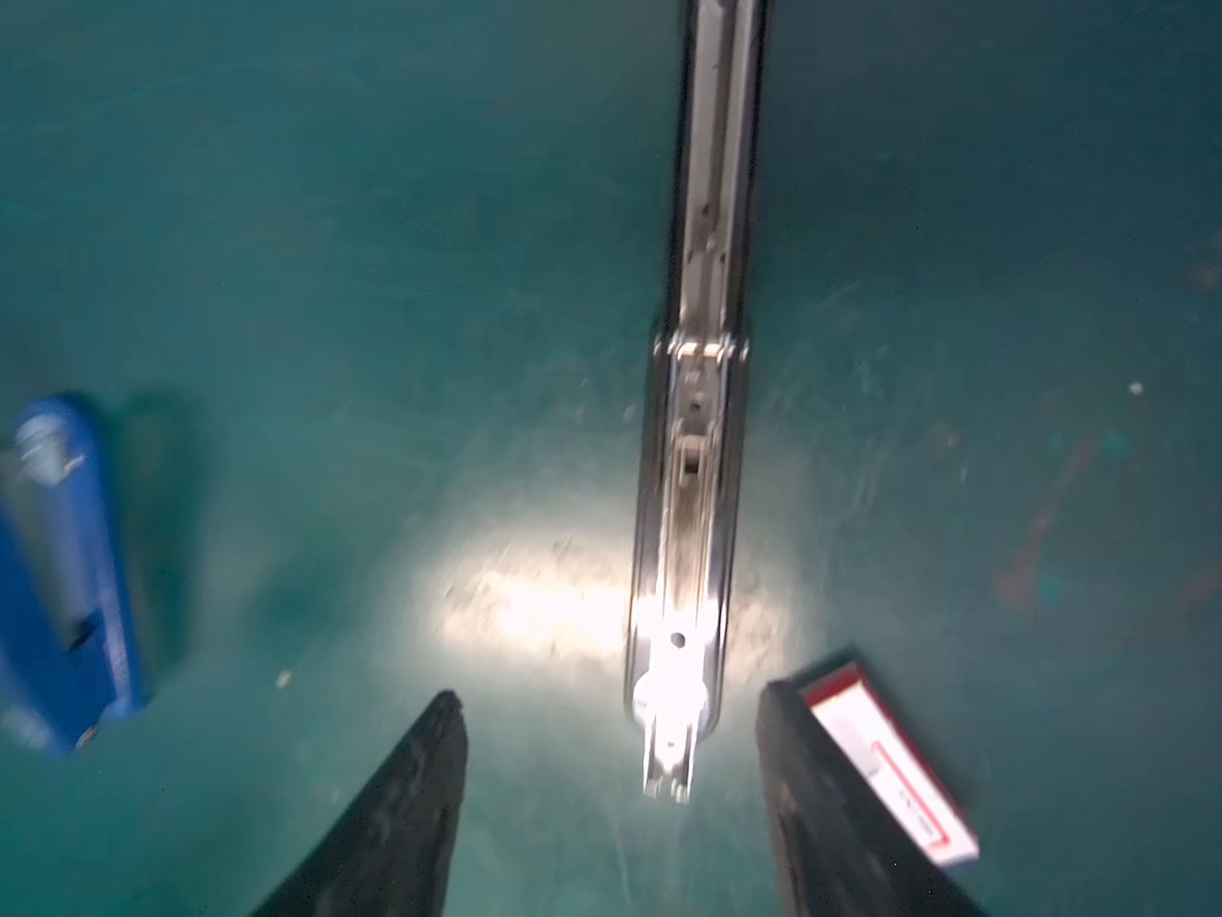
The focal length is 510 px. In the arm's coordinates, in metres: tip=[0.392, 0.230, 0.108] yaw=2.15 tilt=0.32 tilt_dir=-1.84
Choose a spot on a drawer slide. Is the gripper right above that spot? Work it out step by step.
Drawer slide: pixel (705, 318)
Going straight down, the gripper lands at: (646, 534)
Gap right in the picture ≈ 0.016 m
Gap up in the picture ≈ 0.064 m
Picture right, in the arm's axes = (cos(yaw), sin(yaw)) = (cos(2.15), sin(2.15)) = (-0.547, 0.837)
Picture up, in the arm's axes = (-sin(yaw), cos(yaw)) = (-0.837, -0.547)
Move = gap right × picture right + gap up × picture up = 0.016 × (-0.547, 0.837) + 0.064 × (-0.837, -0.547) = (-0.062, -0.022) m
Goal = tip + move = (0.392, 0.230) + (-0.062, -0.022) = (0.330, 0.208) m
Length of the move = √((-0.062)² + (-0.022)²) = 0.066 m
Lined up (within 0.02 m)? 0.066 ≥ 0.02, so no
